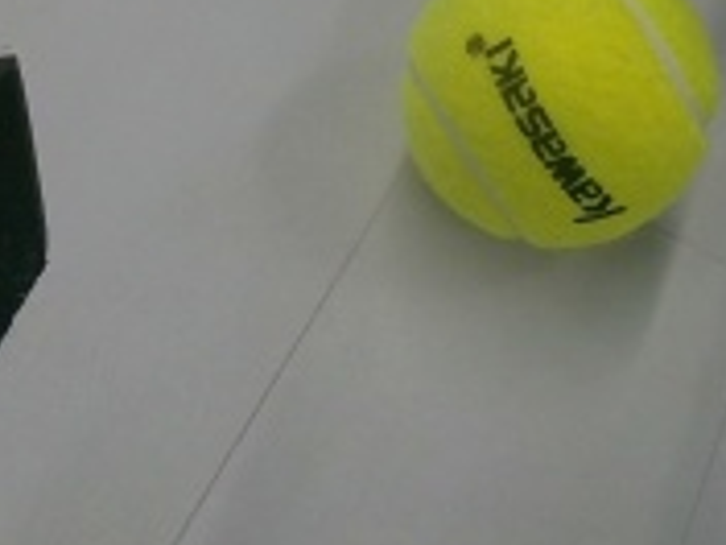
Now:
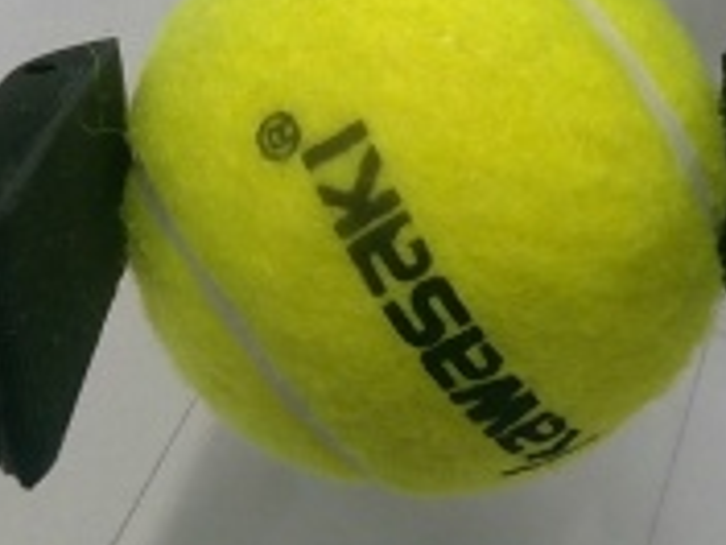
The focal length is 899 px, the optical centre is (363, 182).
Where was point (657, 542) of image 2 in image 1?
[719, 465]
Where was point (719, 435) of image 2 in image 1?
out of view
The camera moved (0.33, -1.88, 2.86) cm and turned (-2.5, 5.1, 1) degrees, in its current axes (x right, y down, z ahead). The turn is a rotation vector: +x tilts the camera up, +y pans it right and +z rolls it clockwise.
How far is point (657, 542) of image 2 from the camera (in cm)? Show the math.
Same point in image 1: (719, 465)
Lens distortion: small
Without the rotation = (719, 465) rotated by (2.5, -5.1, -1) degrees = (630, 409)
Parallax in y = 409 - 542 = -133 px
Pixels from centre = 409 - 182 = 227 px
Depth = (focal length * move down - pixels from centre * move ahead) / parallax = (899 * (-1.88) - 227 * 2.86) / (-133) = (-1690.12 - 649.22) / (-133) = -2339.34 / (-133) = 17.6 cm
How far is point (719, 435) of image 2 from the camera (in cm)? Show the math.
Same point in image 1: out of view, so can't triangulate
Depth ≈ 18.8 cm
